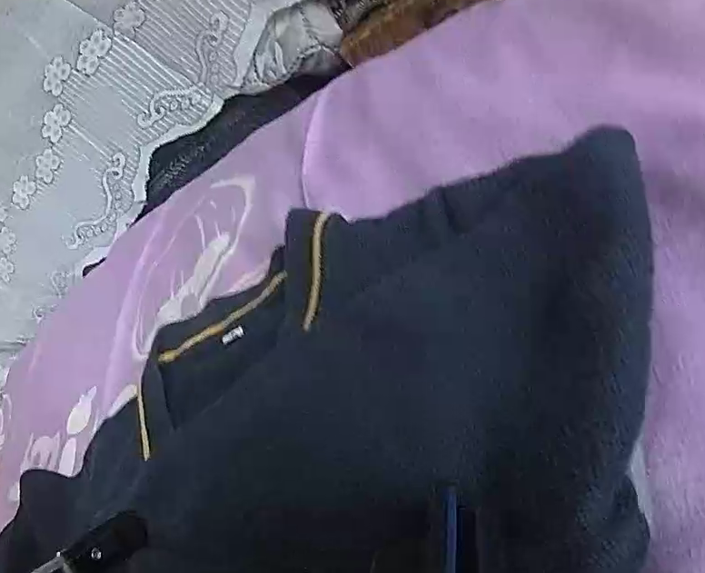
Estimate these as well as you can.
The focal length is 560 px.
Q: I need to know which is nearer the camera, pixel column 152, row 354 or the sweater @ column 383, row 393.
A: The sweater @ column 383, row 393.
